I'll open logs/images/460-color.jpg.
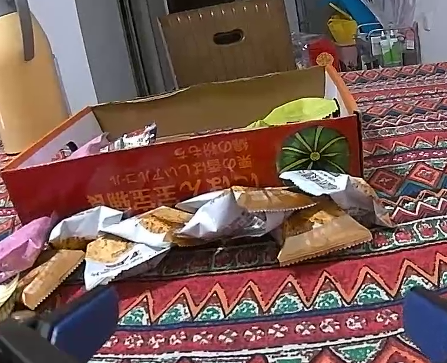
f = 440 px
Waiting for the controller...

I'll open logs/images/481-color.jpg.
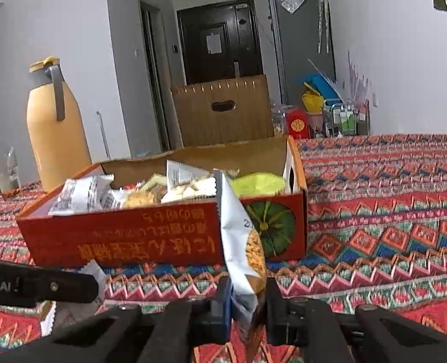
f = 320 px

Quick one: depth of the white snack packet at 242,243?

The white snack packet at 242,243 lies at roughly 11.6 cm from the camera.

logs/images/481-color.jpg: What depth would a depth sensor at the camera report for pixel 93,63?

Judging by eye, pixel 93,63 is 266.6 cm from the camera.

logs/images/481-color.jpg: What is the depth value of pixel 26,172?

The distance between the camera and pixel 26,172 comes out to 312.4 cm.

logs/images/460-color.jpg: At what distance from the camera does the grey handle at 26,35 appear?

The scene depth at the grey handle at 26,35 is 64.7 cm.

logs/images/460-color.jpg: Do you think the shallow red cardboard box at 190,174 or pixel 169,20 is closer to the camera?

Looking at the shallow red cardboard box at 190,174 and pixel 169,20, what sits nearer the lens is the shallow red cardboard box at 190,174.

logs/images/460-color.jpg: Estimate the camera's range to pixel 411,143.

From the lens, pixel 411,143 is about 42.3 cm away.

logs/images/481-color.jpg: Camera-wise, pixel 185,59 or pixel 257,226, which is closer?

Comparing pixel 185,59 with pixel 257,226, the nearer to the camera is pixel 257,226.

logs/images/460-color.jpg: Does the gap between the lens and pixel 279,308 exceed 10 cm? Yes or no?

Yes.

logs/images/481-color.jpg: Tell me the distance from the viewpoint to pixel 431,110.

Pixel 431,110 lies at roughly 103.9 cm from the camera.

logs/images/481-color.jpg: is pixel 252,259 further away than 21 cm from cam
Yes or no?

No.

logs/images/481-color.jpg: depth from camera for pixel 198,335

Pixel 198,335 is at a depth of 8.5 cm.

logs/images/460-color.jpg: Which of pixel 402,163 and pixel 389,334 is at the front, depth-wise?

Of pixel 402,163 and pixel 389,334, nearest the camera position is pixel 389,334.

